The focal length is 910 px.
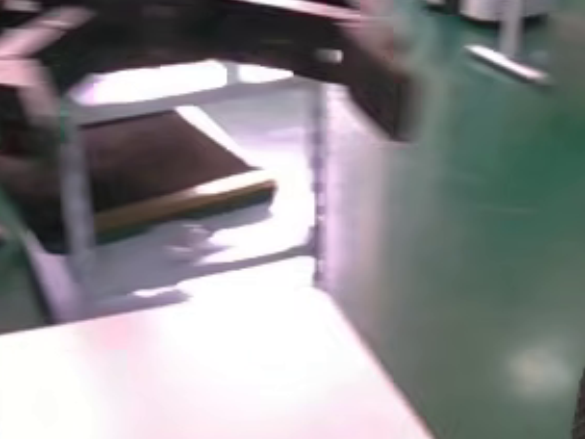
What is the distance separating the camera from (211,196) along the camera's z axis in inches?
73.59

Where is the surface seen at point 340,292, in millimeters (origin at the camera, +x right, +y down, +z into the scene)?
(121, 197, 2420)

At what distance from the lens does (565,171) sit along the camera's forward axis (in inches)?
121.25

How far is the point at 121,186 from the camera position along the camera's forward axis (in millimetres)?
1886

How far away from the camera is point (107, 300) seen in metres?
1.62

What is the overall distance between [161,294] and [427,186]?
1507 mm

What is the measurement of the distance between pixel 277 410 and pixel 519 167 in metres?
2.34

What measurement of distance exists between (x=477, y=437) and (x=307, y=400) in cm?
108.8

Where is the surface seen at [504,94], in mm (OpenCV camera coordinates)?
(816, -475, 3703)

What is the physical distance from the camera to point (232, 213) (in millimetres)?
1906

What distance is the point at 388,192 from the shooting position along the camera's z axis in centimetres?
293.8

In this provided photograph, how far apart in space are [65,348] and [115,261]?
28.10 inches

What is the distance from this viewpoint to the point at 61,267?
2098 millimetres

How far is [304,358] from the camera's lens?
3.280 feet

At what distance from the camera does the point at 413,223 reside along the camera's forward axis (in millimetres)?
2766

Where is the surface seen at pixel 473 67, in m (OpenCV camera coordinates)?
(0.750, -0.628, 4.006)
